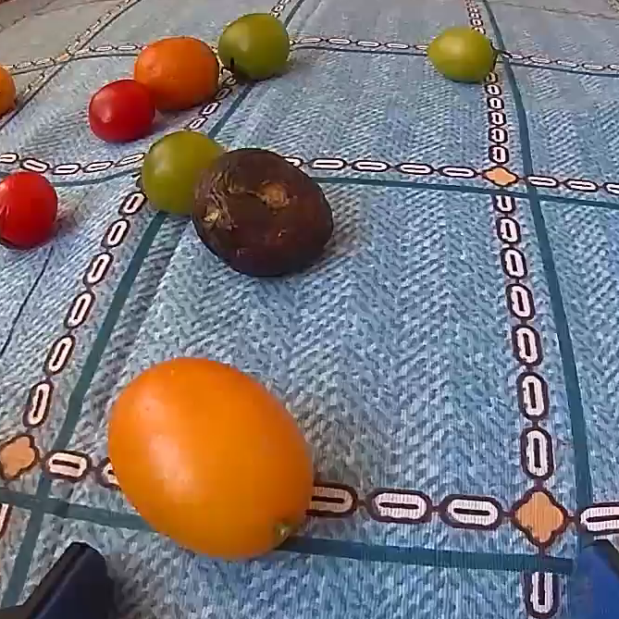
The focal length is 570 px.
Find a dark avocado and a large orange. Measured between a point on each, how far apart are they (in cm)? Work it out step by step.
Dark avocado: pixel (261, 212), depth: about 15.1 cm
Large orange: pixel (210, 457), depth: about 9.8 cm
Difference in the image plane: about 6.1 cm
Depth difference = 15.1 - 9.8 = 5.3 cm
Straight-line distance = sqrt(difference in the image plane^2 + depth difference^2) = sqrt(6.1^2 + 5.3^2) = 8.1 cm
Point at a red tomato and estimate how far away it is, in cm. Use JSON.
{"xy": [20, 207], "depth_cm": 16.7}
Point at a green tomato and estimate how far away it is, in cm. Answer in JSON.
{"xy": [254, 45], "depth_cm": 23.2}
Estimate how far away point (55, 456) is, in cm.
13.0
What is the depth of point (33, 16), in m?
0.36
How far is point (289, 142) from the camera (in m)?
0.21
